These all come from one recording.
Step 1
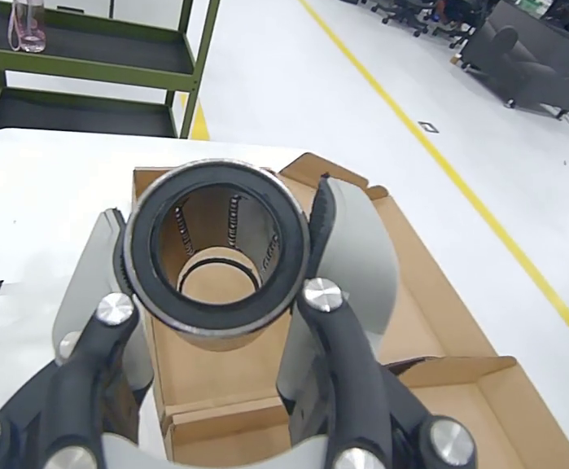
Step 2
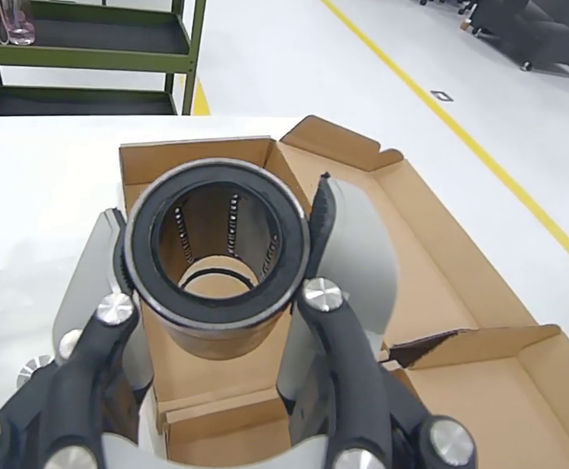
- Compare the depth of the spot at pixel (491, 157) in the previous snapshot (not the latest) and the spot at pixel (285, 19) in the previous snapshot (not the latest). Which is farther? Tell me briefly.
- That would be the spot at pixel (285, 19) in the previous snapshot (not the latest).
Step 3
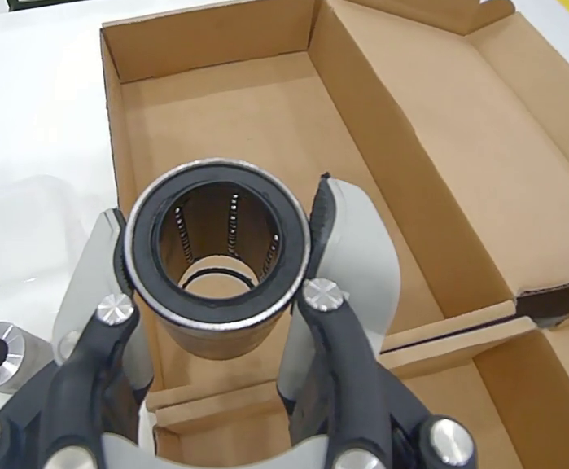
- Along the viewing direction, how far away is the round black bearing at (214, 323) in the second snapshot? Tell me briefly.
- 0.10 m or so.
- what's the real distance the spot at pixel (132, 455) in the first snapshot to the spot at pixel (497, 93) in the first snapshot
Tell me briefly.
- The distance is about 3.70 m.
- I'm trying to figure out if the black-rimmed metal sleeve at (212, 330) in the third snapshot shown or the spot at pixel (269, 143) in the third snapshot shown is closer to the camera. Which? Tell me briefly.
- The nearer one is the black-rimmed metal sleeve at (212, 330) in the third snapshot shown.
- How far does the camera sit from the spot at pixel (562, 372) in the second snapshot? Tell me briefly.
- 0.45 m, roughly.
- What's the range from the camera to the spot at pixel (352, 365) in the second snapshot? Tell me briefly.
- I'd say 0.08 m.
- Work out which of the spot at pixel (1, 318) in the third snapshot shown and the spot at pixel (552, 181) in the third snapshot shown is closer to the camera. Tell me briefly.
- The spot at pixel (1, 318) in the third snapshot shown, I think.
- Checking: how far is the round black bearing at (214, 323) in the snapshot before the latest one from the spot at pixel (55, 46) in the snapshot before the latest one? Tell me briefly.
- Roughly 1.22 m in a straight line.
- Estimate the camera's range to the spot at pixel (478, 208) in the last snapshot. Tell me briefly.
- That's 0.26 m.
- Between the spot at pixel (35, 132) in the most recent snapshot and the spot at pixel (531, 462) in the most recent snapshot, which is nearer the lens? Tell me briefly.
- Should be the spot at pixel (531, 462) in the most recent snapshot.
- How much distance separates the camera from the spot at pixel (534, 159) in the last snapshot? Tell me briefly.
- About 0.34 m.
